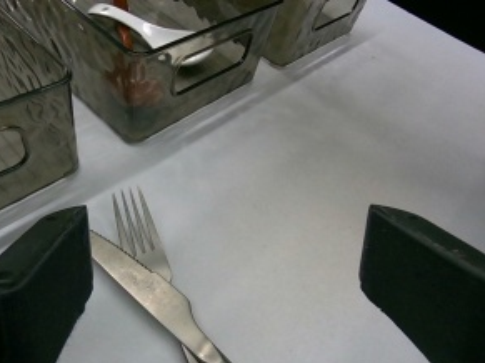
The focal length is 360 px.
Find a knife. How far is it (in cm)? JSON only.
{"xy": [162, 300], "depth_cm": 20.3}
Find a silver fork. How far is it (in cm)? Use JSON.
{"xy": [140, 242], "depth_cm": 22.5}
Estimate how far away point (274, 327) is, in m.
0.209
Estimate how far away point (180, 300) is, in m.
0.205
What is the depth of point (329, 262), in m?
0.241
